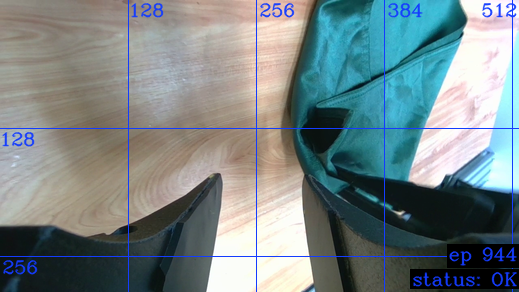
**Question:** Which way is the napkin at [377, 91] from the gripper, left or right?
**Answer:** right

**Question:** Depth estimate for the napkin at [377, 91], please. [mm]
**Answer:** approx. 267 millimeters

